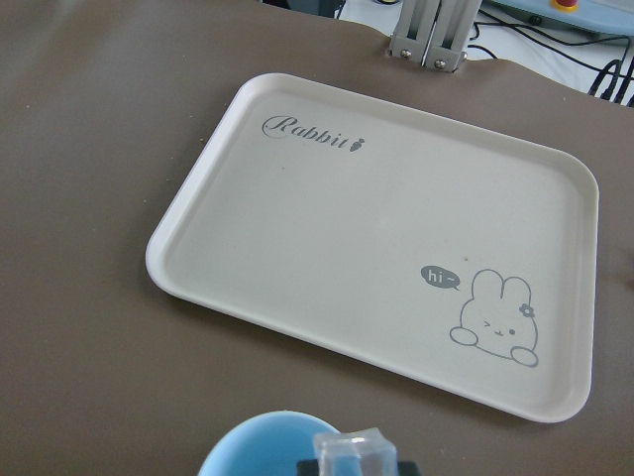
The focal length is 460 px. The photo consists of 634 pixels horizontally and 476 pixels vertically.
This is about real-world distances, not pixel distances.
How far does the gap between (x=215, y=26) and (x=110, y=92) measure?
12.5 centimetres

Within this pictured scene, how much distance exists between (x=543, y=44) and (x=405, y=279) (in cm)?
47.4

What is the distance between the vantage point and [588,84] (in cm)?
58.7

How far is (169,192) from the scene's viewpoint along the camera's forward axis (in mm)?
357

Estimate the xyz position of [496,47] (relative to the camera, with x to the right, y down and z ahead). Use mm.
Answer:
(240, -254, 614)

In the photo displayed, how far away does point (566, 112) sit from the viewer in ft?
1.37

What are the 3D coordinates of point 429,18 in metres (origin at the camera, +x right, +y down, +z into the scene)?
(0.096, -0.188, 0.395)

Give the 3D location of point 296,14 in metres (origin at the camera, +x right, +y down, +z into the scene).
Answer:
(-0.022, -0.226, 0.467)

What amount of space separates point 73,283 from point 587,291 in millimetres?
361

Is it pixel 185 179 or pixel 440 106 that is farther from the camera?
pixel 440 106

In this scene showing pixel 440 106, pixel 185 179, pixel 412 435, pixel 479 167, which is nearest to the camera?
pixel 412 435

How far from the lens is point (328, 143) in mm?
387

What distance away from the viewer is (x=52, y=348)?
0.970ft

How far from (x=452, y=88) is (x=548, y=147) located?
10.0cm

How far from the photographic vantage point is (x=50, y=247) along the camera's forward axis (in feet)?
1.08

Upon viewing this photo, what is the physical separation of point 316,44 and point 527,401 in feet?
1.17

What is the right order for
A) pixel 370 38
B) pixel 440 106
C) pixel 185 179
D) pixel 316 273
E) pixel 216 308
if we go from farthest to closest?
pixel 370 38 > pixel 440 106 > pixel 185 179 > pixel 316 273 > pixel 216 308

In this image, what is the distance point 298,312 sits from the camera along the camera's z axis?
12.38 inches

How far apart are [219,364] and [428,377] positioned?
0.14 m

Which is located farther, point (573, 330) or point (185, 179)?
point (185, 179)

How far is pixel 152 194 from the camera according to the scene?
355mm

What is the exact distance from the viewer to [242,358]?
29.8 cm
